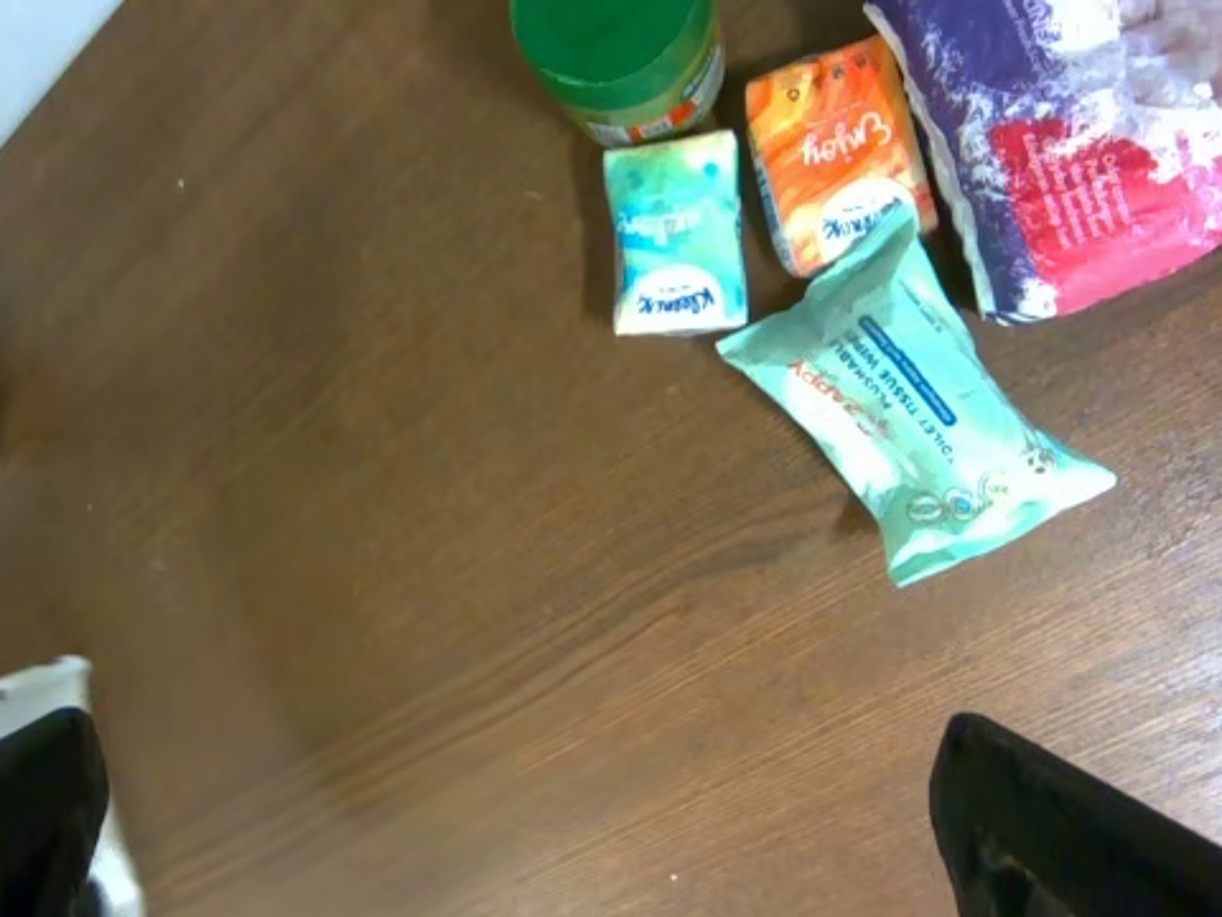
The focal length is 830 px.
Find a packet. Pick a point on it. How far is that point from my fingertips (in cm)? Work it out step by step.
Where the fingertips would meet: at (507, 759), depth ≈ 9.5 cm
Packet: at (961, 475), depth ≈ 29.0 cm
Ahead = object depth - fingertip depth = 29.0 - 9.5 = 19.5 cm
Right of the fingertips ≈ 16.0 cm
Down from the fingertips ≈ -2.8 cm
Distance = √(ahead² + right² + down²) = √(19.5² + 16.0² + (-2.8)²) = 25.4 cm
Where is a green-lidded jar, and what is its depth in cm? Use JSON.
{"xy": [627, 54], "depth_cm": 26.9}
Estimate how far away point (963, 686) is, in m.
0.329
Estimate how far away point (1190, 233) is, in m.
0.249
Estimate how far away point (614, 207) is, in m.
0.330
